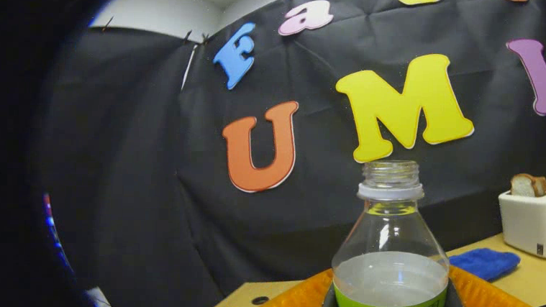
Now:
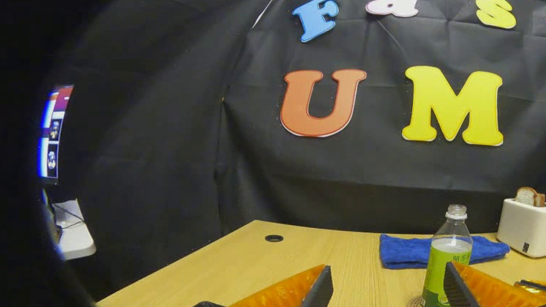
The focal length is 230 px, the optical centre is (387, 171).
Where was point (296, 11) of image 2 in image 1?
[216, 58]
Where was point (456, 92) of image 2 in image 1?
[399, 90]
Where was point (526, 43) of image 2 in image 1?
[462, 10]
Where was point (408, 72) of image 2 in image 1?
[339, 85]
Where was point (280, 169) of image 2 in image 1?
[249, 228]
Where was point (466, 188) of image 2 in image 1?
[449, 197]
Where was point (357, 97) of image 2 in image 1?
[296, 132]
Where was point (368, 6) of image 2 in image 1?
[281, 28]
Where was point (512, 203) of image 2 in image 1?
[509, 199]
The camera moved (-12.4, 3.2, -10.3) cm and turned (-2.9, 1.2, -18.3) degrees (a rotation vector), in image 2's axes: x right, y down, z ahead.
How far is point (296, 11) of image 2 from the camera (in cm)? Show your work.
Same point in image 1: (216, 58)
Lens distortion: too large to triangulate
Depth ≈ 73.1 cm
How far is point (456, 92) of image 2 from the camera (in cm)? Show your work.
Same point in image 1: (399, 90)
Lens distortion: too large to triangulate
Depth ≈ 69.4 cm
